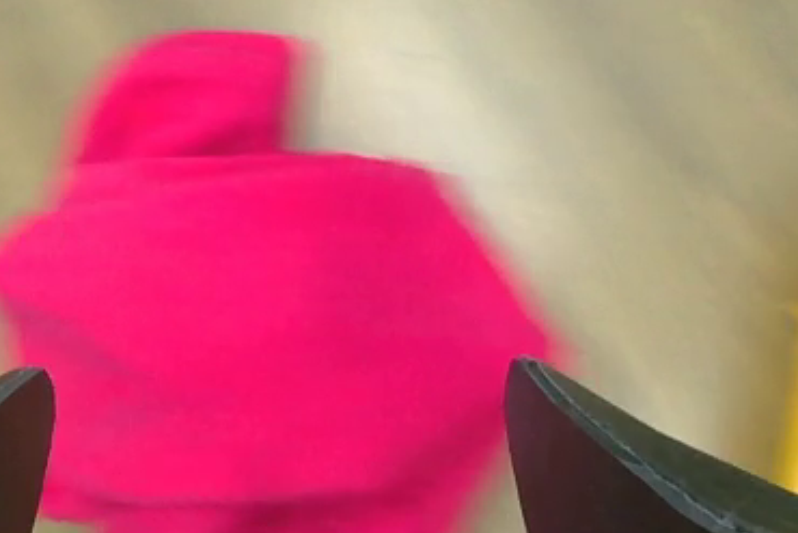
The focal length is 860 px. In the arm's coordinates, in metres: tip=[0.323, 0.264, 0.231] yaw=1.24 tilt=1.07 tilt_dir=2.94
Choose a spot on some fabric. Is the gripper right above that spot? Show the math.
Fabric: at (274, 333)
Spot straight below the gripper: (394, 405)
Gap right in the picture ≈ -0.036 m
Gap up in the picture ≈ 0.024 m
Picture right, in the arm's axes = (cos(yaw), sin(yaw)) = (cos(1.24), sin(1.24)) = (0.325, 0.946)
Picture up, in the arm's axes = (-sin(yaw), cos(yaw)) = (-0.946, 0.325)
Move = gap right · picture right + gap up · picture up = -0.036 · (0.325, 0.946) + 0.024 · (-0.946, 0.325) = (-0.034, -0.026) m
Target = tip + move = (0.323, 0.264) + (-0.034, -0.026) = (0.289, 0.238) m
Distance to move = √((-0.034)² + (-0.026)²) = 0.043 m
Lined up (within 0.02 m)? 0.043 ≥ 0.02, so no
